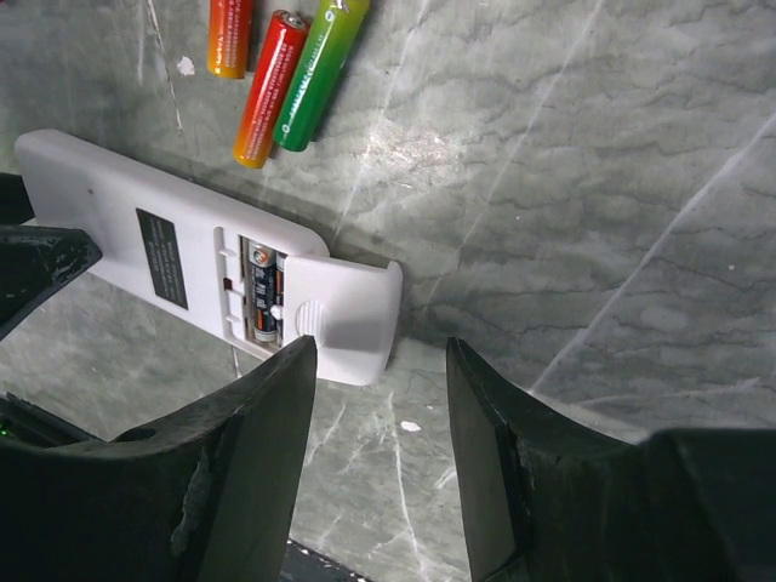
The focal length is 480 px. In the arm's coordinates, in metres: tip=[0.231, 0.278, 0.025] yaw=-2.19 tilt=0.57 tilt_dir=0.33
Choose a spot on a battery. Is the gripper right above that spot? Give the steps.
Battery: pixel (286, 35)
Going straight down, the gripper lands at: (382, 344)
Error right in the picture ≈ -0.024 m
Error up in the picture ≈ 0.086 m
Picture right, in the arm's axes = (cos(yaw), sin(yaw)) = (cos(-2.19), sin(-2.19)) = (-0.580, -0.814)
Picture up, in the arm's axes = (-sin(yaw), cos(yaw)) = (0.814, -0.580)
Move = error right × picture right + error up × picture up = -0.024 × (-0.580, -0.814) + 0.086 × (0.814, -0.580) = (0.084, -0.030) m
Target = tip + move = (0.231, 0.278) + (0.084, -0.030) = (0.315, 0.248) m
Distance to move = √(0.084² + (-0.030)²) = 0.089 m
Lined up (within 0.02 m)? 0.089 ≥ 0.02, so no
